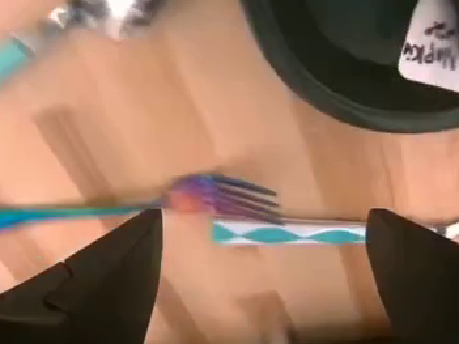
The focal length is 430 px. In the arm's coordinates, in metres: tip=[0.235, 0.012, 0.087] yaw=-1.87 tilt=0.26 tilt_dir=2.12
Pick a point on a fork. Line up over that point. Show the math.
Fork: pixel (213, 194)
Spot straight below the gripper: (283, 92)
Error right in the picture ≈ -0.035 m
Error up in the picture ≈ -0.070 m
Picture right, in the arm's axes = (cos(yaw), sin(yaw)) = (cos(-1.87), sin(-1.87)) = (-0.295, -0.956)
Picture up, in the arm's axes = (-sin(yaw), cos(yaw)) = (0.956, -0.295)
Move = error right × picture right + error up × picture up = -0.035 × (-0.295, -0.956) + (-0.070) × (0.956, -0.295) = (-0.057, 0.054) m
Goal = tip + move = (0.235, 0.012) + (-0.057, 0.054) = (0.178, 0.066) m
Length of the move = √((-0.057)² + 0.054²) = 0.079 m
Lined up before the move (within 0.02 m)? 0.079 ≥ 0.02, so no
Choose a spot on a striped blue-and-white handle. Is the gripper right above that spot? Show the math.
Striped blue-and-white handle: pixel (233, 232)
Spot straight below the gripper: (283, 92)
Error right in the picture ≈ -0.023 m
Error up in the picture ≈ -0.093 m
Picture right, in the arm's axes = (cos(yaw), sin(yaw)) = (cos(-1.87), sin(-1.87)) = (-0.295, -0.956)
Picture up, in the arm's axes = (-sin(yaw), cos(yaw)) = (0.956, -0.295)
Move = error right × picture right + error up × picture up = -0.023 × (-0.295, -0.956) + (-0.093) × (0.956, -0.295) = (-0.082, 0.049) m
Goal = tip + move = (0.235, 0.012) + (-0.082, 0.049) = (0.153, 0.061) m
Length of the move = √((-0.082)² + 0.049²) = 0.096 m
Lined up (within 0.02 m)? 0.096 ≥ 0.02, so no
